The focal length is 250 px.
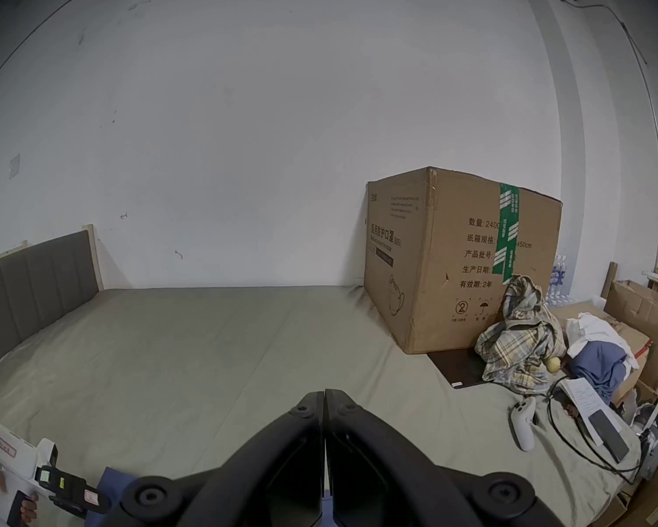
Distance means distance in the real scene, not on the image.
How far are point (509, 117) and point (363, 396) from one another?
5.242 ft

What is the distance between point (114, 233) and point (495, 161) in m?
2.09

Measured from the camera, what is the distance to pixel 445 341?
0.64m

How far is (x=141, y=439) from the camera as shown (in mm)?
294

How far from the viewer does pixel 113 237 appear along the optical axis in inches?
40.22

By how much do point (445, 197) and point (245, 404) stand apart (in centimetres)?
64.0

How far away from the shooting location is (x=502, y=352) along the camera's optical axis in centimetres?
48.0

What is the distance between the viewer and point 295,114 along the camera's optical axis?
0.99 m

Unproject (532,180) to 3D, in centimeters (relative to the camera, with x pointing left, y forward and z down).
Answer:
(-124.1, 114.7, -54.2)

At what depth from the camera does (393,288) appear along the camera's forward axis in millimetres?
780

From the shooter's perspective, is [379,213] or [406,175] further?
[379,213]

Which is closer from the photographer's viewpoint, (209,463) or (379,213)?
(209,463)

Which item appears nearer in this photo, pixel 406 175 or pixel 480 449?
pixel 480 449

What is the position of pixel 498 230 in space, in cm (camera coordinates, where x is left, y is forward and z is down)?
(-45.0, 56.7, -9.6)

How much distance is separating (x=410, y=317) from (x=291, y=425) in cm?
61.4

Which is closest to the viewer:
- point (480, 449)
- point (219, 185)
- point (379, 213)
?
point (480, 449)

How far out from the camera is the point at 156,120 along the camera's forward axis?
2.986ft

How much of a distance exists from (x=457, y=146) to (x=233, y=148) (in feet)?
3.53

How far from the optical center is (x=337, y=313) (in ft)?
2.91

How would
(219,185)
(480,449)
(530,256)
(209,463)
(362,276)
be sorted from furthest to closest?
1. (362,276)
2. (219,185)
3. (530,256)
4. (480,449)
5. (209,463)

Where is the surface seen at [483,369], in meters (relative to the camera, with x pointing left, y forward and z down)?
(-0.415, 0.543, 0.273)

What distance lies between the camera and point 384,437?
64 mm

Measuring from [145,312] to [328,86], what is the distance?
1.24 m
